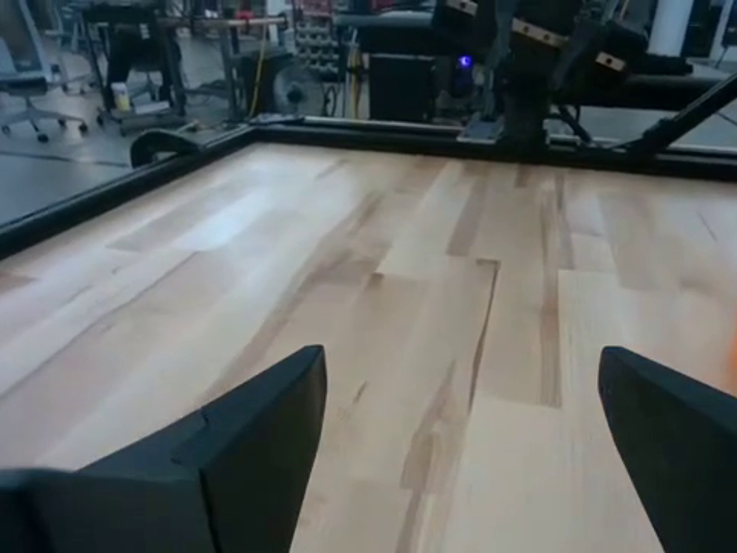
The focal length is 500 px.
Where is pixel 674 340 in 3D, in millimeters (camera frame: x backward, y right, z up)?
(-311, 205, -43)

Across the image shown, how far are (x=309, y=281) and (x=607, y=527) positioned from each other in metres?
0.271

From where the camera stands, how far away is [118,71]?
330.0 cm

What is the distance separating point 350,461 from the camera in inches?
9.49

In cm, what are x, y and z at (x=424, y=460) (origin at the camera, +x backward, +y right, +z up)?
(-23.9, 2.8, -8.9)

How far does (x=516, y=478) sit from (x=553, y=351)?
10.7 centimetres

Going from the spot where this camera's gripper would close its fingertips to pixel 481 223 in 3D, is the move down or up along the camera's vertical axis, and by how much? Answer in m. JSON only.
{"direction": "up", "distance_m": 0.074}

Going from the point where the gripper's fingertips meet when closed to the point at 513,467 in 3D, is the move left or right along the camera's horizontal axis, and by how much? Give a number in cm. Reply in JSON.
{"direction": "right", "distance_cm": 4.8}

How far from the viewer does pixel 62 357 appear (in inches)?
12.80

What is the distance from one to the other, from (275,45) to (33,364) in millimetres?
3341

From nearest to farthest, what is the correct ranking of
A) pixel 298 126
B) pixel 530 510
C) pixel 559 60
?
pixel 530 510
pixel 559 60
pixel 298 126

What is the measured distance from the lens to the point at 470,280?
0.392m

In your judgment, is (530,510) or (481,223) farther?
(481,223)

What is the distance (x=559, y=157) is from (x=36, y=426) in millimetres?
622

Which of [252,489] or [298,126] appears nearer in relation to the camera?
[252,489]

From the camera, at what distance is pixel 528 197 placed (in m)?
0.561

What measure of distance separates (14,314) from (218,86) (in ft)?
10.999

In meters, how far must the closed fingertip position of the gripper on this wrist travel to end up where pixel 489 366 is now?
0.200

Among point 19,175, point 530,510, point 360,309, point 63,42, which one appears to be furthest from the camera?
point 63,42

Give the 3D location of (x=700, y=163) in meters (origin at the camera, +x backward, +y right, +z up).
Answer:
(-0.575, 0.412, 0.141)

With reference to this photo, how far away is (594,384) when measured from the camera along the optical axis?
278 mm

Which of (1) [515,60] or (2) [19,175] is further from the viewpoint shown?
(2) [19,175]

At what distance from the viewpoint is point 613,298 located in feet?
1.179

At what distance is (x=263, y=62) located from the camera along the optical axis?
3.122m

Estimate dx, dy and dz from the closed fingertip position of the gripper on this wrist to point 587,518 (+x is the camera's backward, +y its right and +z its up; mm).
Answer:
(-97, 73, -85)

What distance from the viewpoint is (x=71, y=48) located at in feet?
10.938

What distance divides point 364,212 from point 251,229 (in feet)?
0.381
